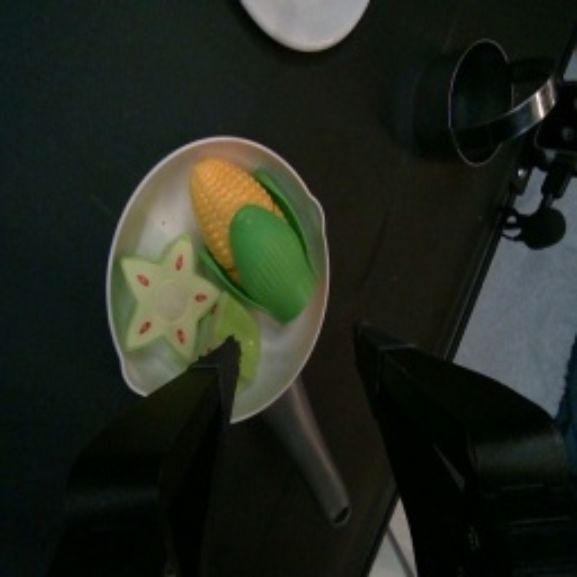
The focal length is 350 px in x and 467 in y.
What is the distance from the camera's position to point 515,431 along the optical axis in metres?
0.072

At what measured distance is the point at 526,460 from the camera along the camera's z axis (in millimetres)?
71

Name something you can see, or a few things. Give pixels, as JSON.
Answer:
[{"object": "corn", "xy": [244, 217]}, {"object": "green star-shaped slice", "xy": [163, 300]}, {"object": "small white pan", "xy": [154, 194]}]

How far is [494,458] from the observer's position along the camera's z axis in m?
0.071

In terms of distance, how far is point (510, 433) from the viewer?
72 mm

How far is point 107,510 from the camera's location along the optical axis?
69 millimetres

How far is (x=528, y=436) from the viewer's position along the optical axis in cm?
7.2

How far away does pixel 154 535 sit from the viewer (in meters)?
0.069
